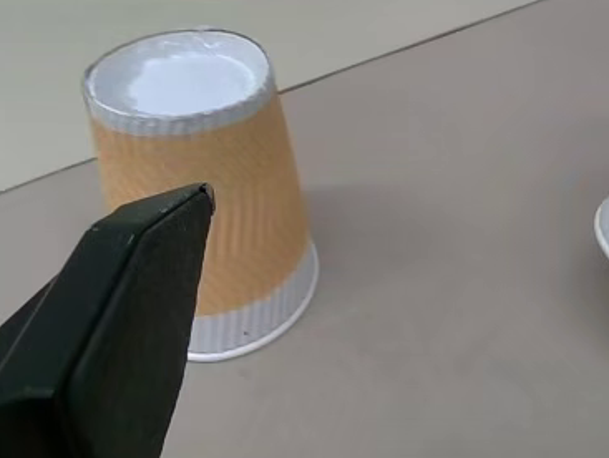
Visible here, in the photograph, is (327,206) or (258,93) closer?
(258,93)

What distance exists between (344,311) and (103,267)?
160mm

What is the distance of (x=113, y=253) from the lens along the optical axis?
0.08 meters

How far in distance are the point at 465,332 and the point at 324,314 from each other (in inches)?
1.88

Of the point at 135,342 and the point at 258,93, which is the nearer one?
the point at 135,342

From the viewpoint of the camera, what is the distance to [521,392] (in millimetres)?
200

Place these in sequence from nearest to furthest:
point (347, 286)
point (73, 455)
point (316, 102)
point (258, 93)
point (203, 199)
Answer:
point (73, 455) → point (203, 199) → point (258, 93) → point (347, 286) → point (316, 102)

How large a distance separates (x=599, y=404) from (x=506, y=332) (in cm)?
3.6

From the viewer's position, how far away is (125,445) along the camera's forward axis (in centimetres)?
7.3

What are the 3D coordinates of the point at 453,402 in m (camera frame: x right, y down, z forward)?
(0.045, 0.052, 0.200)

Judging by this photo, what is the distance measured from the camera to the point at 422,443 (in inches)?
7.56

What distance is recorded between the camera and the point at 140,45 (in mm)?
199

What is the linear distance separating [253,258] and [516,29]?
25.2cm

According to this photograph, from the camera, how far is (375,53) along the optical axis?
35.8 cm

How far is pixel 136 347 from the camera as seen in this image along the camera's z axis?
2.95 inches

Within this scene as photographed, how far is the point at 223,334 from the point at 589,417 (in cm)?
11.5

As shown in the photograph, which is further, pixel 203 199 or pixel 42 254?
pixel 42 254

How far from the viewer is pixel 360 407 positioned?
0.664 feet

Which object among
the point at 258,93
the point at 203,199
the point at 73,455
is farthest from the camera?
the point at 258,93

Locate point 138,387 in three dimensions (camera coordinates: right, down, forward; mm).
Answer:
(-18, 17, 76)

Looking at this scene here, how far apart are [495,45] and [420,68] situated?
53 millimetres

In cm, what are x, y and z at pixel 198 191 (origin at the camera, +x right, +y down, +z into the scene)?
(-1.6, -0.6, 10.0)

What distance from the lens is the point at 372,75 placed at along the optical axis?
13.43 inches
